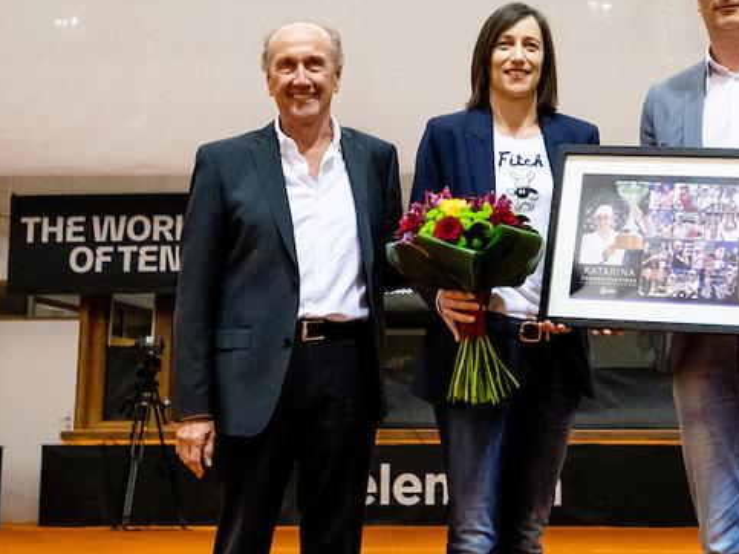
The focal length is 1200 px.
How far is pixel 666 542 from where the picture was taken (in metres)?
7.42

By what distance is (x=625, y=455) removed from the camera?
8.79 meters

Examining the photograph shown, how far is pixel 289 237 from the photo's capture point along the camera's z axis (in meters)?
2.35

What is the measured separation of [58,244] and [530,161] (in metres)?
8.11

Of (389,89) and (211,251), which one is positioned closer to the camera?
(211,251)

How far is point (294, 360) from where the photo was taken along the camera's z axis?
233cm

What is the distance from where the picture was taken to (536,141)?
2.46 m

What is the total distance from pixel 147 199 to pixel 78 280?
0.88 meters

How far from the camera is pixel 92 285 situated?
9.91m

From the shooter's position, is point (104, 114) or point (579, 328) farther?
point (104, 114)

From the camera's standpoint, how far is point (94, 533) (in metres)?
8.78

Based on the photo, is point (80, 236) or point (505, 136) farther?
point (80, 236)

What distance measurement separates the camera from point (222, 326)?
236 centimetres

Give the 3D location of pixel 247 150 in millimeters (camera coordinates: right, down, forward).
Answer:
(-245, -253, 2424)

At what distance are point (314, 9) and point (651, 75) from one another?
6.64 feet

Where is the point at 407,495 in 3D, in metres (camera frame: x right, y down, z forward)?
(0.28, 1.60, 8.80)

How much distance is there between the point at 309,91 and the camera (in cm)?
238

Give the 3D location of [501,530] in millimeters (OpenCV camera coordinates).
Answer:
(255, 490, 2309)

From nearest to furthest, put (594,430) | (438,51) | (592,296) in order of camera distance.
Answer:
(592,296)
(438,51)
(594,430)

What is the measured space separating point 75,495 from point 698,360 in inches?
309

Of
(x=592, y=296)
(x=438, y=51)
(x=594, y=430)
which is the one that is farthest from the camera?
(x=594, y=430)

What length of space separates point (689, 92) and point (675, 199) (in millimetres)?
286

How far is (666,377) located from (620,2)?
3.16m
